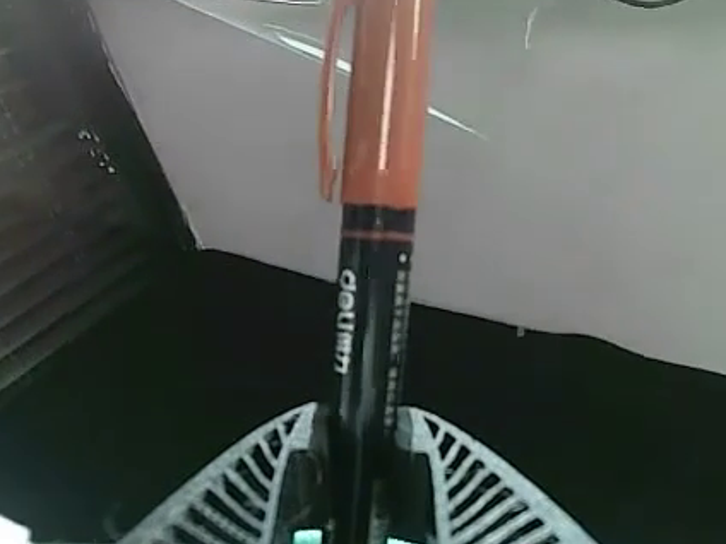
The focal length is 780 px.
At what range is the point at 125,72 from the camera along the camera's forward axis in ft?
1.570

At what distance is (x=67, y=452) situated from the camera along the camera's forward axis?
1.560 ft

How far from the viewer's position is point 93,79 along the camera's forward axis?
0.497 meters

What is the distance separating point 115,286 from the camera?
1.901 ft

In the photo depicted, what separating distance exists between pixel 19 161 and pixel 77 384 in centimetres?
15.0

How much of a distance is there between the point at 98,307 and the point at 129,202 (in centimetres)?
8.1

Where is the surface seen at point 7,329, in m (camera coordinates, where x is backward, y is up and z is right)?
(-0.533, -0.039, -0.239)

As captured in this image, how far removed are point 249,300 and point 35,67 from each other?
0.657 feet

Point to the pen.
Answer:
(375, 154)

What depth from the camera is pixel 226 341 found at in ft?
1.684

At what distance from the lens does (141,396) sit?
495 millimetres

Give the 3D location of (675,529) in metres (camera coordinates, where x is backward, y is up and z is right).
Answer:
(-0.370, -0.125, 0.151)

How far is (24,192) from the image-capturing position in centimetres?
52.5

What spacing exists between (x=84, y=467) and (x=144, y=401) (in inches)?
2.08

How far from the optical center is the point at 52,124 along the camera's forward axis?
52.0 cm
